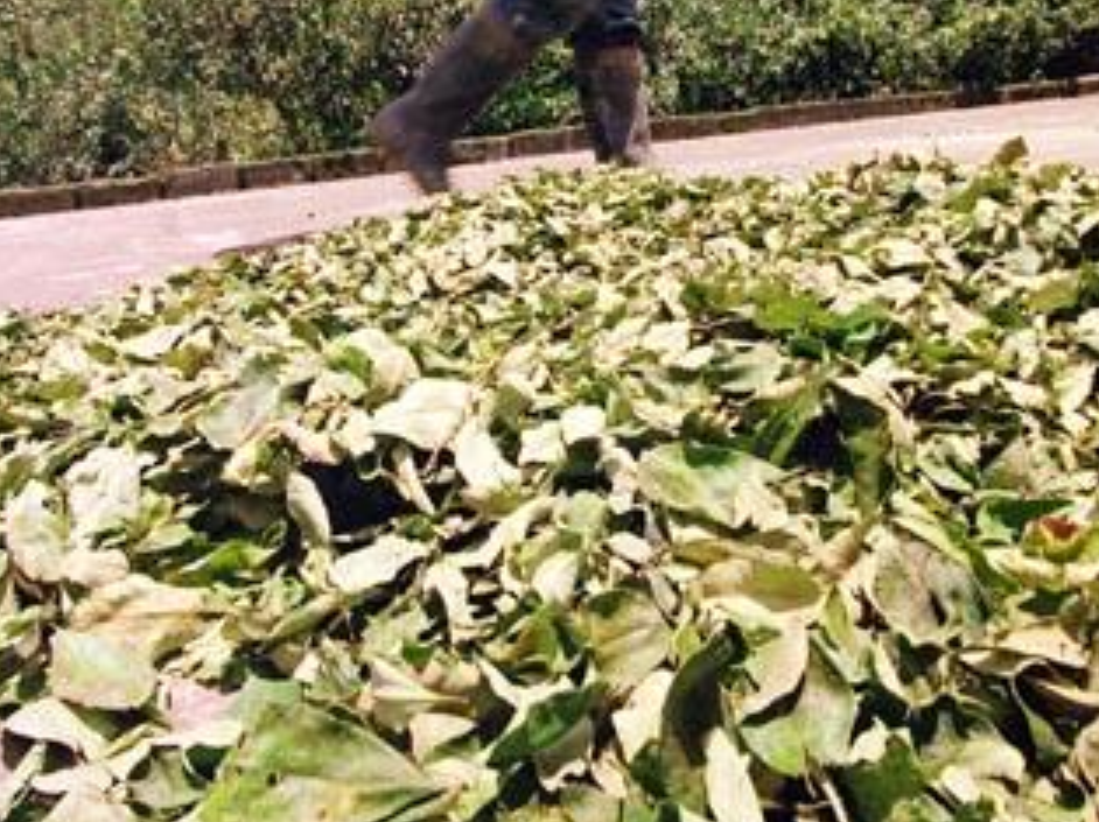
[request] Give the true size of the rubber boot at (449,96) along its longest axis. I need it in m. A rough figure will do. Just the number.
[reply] 0.34
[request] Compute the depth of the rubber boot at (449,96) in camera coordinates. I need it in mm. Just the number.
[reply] 2833
